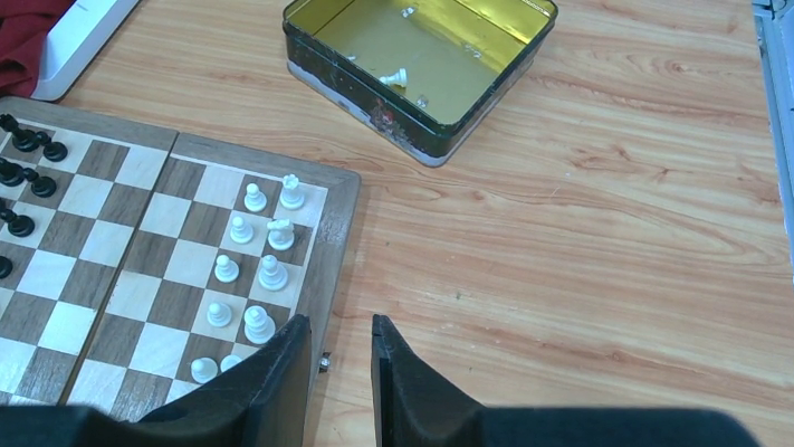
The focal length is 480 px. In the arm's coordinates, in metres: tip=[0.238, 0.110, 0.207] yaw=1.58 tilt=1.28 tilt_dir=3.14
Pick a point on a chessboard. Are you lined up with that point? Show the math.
Chessboard: at (139, 265)
Where the gripper would land if lowered straight down: (337, 409)
Gap right in the picture: about -0.137 m
Gap up in the picture: about 0.087 m
Picture right, in the arm's axes = (cos(yaw), sin(yaw)) = (cos(1.58), sin(1.58)) = (-0.009, 1.000)
Picture up, in the arm's axes = (-sin(yaw), cos(yaw)) = (-1.000, -0.009)
Move = gap right * picture right + gap up * picture up = -0.137 * (-0.009, 1.000) + 0.087 * (-1.000, -0.009) = (-0.086, -0.138) m
Goal = tip + move = (0.238, 0.110) + (-0.086, -0.138) = (0.152, -0.028) m
Distance to move = sqrt((-0.086)^2 + (-0.138)^2) = 0.163 m
Lined up (within 0.02 m)? 0.163 >= 0.02, so no
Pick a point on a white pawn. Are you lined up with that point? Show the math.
White pawn: at (227, 268)
Where the gripper would land if lowered straight down: (337, 409)
Gap right in the picture: about -0.075 m
Gap up in the picture: about 0.084 m
Picture right, in the arm's axes = (cos(yaw), sin(yaw)) = (cos(1.58), sin(1.58)) = (-0.009, 1.000)
Picture up, in the arm's axes = (-sin(yaw), cos(yaw)) = (-1.000, -0.009)
Move = gap right * picture right + gap up * picture up = -0.075 * (-0.009, 1.000) + 0.084 * (-1.000, -0.009) = (-0.083, -0.076) m
Goal = tip + move = (0.238, 0.110) + (-0.083, -0.076) = (0.155, 0.034) m
Distance to move = sqrt((-0.083)^2 + (-0.076)^2) = 0.113 m
Lined up (within 0.02 m)? 0.113 >= 0.02, so no
